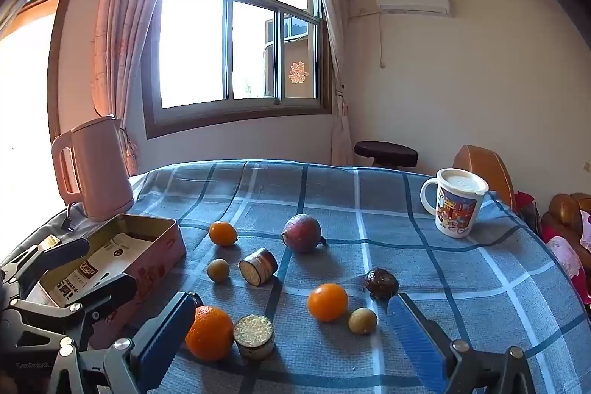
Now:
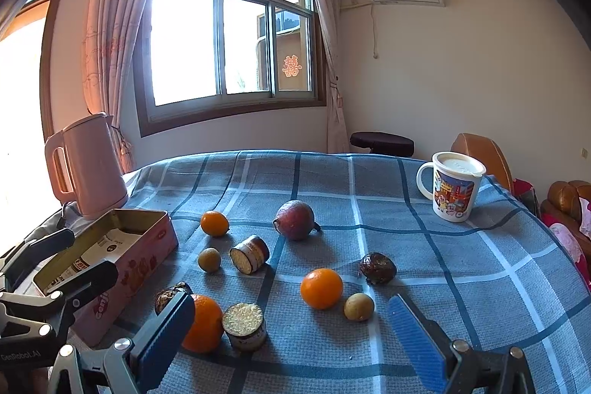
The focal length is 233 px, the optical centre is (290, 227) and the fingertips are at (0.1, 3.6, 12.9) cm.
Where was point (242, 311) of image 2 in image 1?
[252, 323]
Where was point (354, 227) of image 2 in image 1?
[359, 241]
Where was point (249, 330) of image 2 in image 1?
[259, 341]
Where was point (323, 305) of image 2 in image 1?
[328, 318]
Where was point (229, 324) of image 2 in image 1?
[240, 335]
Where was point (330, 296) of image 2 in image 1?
[335, 310]
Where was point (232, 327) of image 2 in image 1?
[243, 338]
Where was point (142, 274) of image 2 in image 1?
[151, 282]
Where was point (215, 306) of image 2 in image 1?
[226, 317]
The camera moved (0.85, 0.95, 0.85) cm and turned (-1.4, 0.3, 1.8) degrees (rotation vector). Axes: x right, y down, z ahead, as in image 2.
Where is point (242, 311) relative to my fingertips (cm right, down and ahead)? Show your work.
Same point in image 1: (252, 323)
Lens distortion: too large to triangulate
Estimated depth ≈ 17.4 cm
Right of the camera ≈ -3.9 cm
Down from the camera ≈ 6.7 cm
Offset = (right, down, depth) - fingertips = (-3.9, 6.7, 17.4) - (0.1, 3.6, 12.9) = (-4.0, 3.1, 4.5) cm
If I closed now, would that point be between the fingertips? no
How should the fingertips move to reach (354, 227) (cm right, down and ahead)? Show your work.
Same point in image 1: (359, 241)
Lens distortion: small
Corrected for the turn = (359, 241) rotated by (1.4, -0.3, -1.8) degrees = (358, 233)
Shift in y = 233 - 227 = 6 px, too small to triangulate
Estimated depth ≈ 32.3 cm
Right of the camera = (x - centre x) × depth / focal length = (354 - 290) × 32.3 / 233 = 8.9 cm
Down from the camera = (y - centre y) × depth / focal length = (227 - 227) × 32.3 / 233 = 0.0 cm
Offset = (right, down, depth) - fingertips = (8.9, 0.0, 32.3) - (0.1, 3.6, 12.9) = (8.8, -3.6, 19.4) cm
If I closed now, would that point be between the fingertips? no
